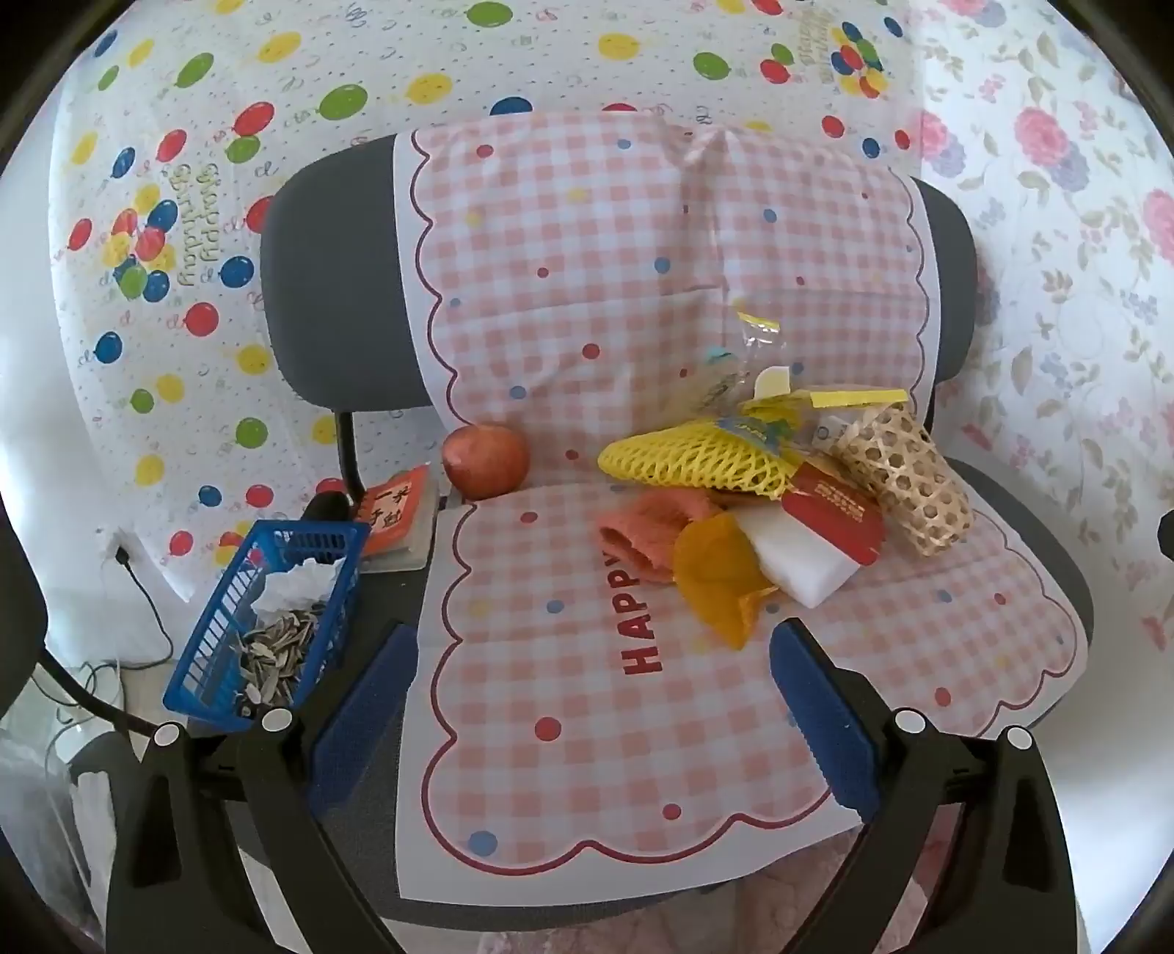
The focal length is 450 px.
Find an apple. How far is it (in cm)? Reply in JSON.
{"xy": [486, 461], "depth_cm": 39.8}
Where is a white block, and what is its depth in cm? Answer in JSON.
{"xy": [800, 562], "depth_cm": 27.6}
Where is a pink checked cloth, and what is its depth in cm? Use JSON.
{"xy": [661, 734], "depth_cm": 22.5}
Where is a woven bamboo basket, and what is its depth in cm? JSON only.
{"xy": [907, 478], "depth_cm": 30.0}
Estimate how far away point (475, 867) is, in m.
0.170
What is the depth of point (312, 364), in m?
0.361
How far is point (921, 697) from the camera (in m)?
0.220
